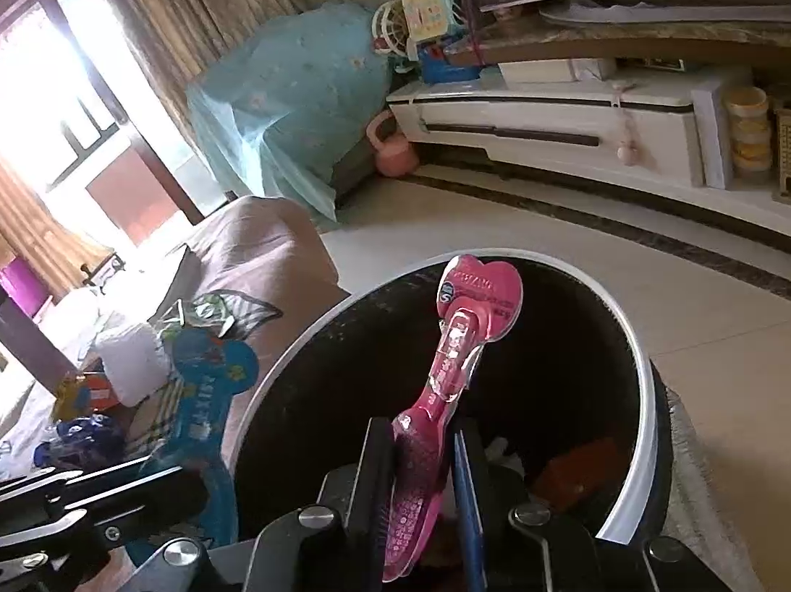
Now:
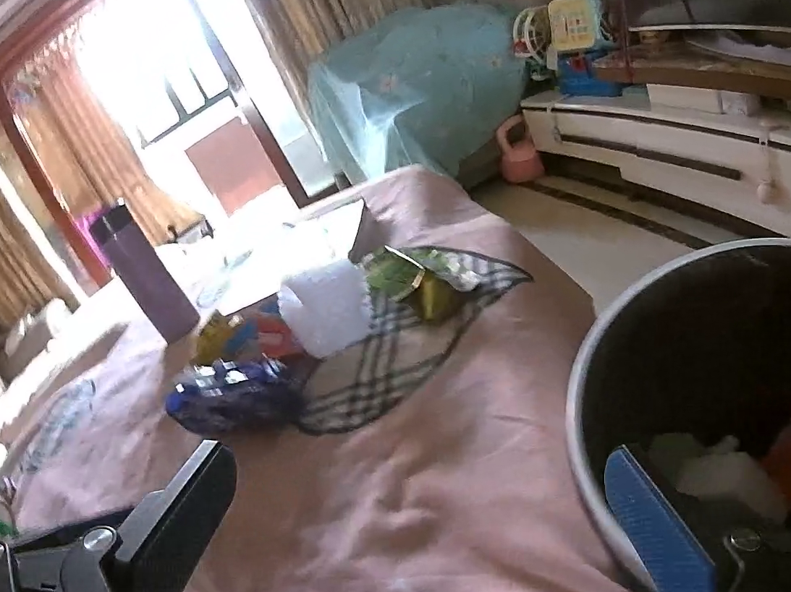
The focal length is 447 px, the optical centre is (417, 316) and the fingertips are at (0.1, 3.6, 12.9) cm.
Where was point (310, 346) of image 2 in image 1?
[121, 398]
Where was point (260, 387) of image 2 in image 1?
[89, 437]
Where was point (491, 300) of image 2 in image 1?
[240, 341]
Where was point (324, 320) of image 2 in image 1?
[126, 375]
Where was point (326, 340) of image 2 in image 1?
[129, 392]
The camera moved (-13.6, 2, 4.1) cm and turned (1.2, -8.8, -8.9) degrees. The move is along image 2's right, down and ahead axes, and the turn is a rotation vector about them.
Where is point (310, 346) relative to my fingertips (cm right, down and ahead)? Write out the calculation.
In image 1: (121, 398)
Lens distortion: too large to triangulate
Estimated depth ≈ 32.0 cm
Right of the camera ≈ -7.9 cm
Down from the camera ≈ 2.2 cm
Offset = (right, down, depth) - fingertips = (-7.9, 2.2, 32.0) - (0.1, 3.6, 12.9) = (-8.0, -1.4, 19.1) cm
Between the fingers? no
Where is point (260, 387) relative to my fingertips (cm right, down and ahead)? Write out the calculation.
In image 1: (89, 437)
Lens distortion: too large to triangulate
Estimated depth ≈ 28.7 cm
Right of the camera ≈ -10.7 cm
Down from the camera ≈ 4.8 cm
Offset = (right, down, depth) - fingertips = (-10.7, 4.8, 28.7) - (0.1, 3.6, 12.9) = (-10.8, 1.2, 15.8) cm
Between the fingers? no
